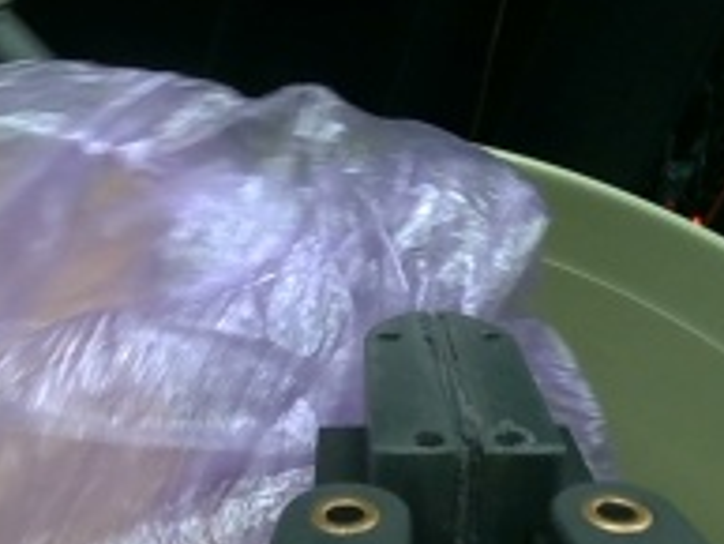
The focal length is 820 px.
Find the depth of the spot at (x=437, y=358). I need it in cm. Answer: 10.0
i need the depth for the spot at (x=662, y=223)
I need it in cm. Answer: 27.3
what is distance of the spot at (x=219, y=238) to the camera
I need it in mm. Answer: 148
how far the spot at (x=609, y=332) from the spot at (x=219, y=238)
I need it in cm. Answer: 18.1
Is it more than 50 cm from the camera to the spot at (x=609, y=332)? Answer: no
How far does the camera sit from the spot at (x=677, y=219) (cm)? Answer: 27.3
